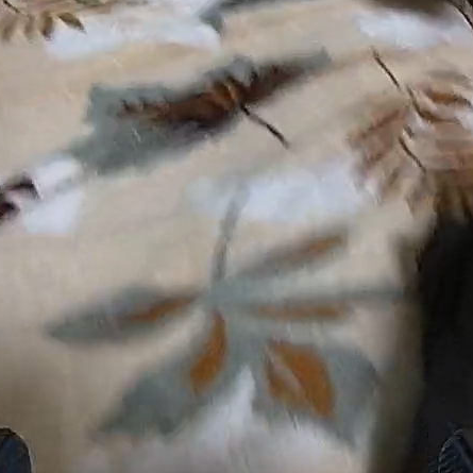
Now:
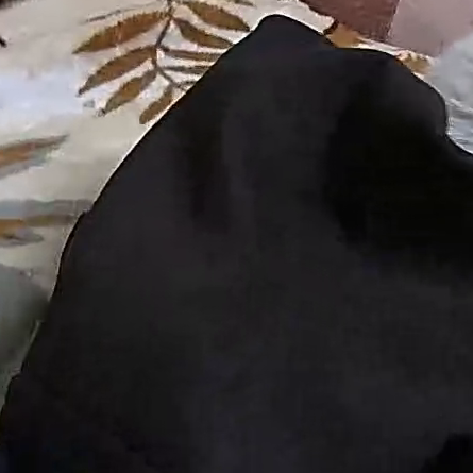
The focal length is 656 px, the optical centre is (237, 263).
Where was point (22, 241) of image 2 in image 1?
[345, 321]
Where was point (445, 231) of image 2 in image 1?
out of view
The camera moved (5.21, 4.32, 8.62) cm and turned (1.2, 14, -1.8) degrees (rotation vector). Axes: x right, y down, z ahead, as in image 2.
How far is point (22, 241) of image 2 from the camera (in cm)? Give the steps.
In image 1: (345, 321)
Lens distortion: too large to triangulate
Estimated depth ≈ 22.9 cm
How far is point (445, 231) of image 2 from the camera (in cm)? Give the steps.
In image 1: out of view, so can't triangulate
Estimated depth ≈ 13.3 cm
